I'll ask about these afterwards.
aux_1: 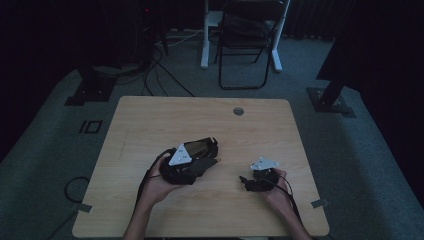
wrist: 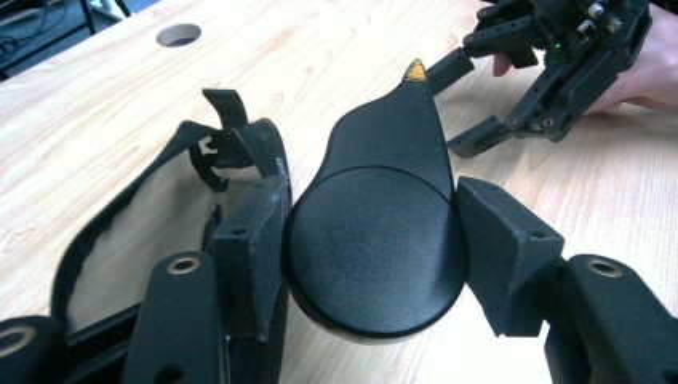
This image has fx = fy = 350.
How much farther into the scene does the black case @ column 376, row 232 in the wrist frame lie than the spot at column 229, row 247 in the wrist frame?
approx. 2.0cm
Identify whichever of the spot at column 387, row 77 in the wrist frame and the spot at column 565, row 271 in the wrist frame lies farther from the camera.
the spot at column 387, row 77 in the wrist frame
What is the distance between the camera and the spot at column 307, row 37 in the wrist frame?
approx. 38.2cm
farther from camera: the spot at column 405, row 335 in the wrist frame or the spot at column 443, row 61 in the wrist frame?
the spot at column 443, row 61 in the wrist frame
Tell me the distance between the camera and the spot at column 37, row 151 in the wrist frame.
approx. 28.8cm
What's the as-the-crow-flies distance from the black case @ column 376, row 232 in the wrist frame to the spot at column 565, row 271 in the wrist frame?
approx. 4.2cm
